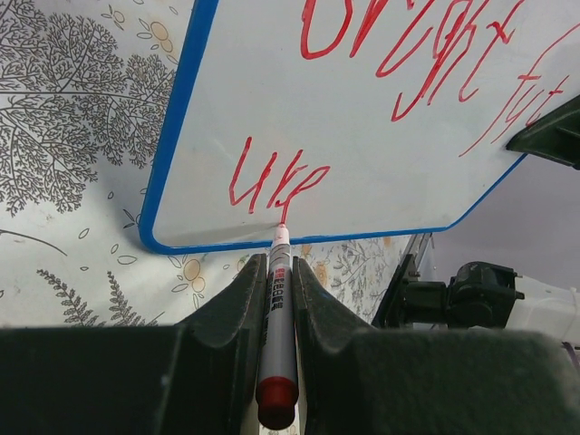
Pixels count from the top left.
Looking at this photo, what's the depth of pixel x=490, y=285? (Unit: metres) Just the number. 0.449
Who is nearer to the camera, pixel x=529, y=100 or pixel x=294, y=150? pixel x=294, y=150
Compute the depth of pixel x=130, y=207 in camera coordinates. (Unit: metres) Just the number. 0.169
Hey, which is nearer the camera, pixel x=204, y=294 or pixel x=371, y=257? pixel x=204, y=294
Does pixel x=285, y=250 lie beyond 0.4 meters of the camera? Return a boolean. False
